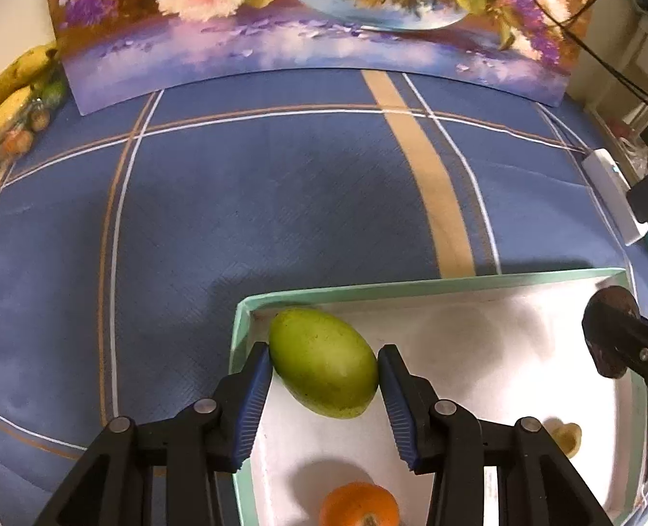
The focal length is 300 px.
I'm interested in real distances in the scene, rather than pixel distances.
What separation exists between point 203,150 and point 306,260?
4.30 inches

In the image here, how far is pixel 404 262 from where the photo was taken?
159 mm

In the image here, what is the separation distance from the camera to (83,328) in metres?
0.13

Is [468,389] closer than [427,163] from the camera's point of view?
Yes

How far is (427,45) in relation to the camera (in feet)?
0.72

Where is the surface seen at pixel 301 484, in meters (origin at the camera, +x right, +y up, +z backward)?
(-0.010, -0.106, -0.113)

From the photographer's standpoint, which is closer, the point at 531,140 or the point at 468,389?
the point at 468,389

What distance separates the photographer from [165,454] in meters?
0.06

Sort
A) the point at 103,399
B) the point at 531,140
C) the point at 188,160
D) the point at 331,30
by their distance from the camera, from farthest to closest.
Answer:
the point at 531,140 > the point at 331,30 > the point at 188,160 > the point at 103,399

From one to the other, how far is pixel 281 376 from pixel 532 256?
18.0 cm

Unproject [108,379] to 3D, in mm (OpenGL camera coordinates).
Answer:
(-119, -64, -123)

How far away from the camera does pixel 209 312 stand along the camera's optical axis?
0.14m

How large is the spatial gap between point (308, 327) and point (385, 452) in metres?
0.08

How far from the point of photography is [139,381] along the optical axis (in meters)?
0.12

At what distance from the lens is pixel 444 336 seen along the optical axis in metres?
0.15

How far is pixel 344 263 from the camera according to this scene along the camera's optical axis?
0.16 metres

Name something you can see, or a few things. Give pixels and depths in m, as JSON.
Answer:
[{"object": "blue plaid tablecloth", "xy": [219, 201], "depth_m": 0.166}, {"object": "green mango", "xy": [323, 362], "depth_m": 0.099}, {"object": "mint-rimmed tray", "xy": [438, 286], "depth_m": 0.136}]

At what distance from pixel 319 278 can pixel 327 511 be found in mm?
114
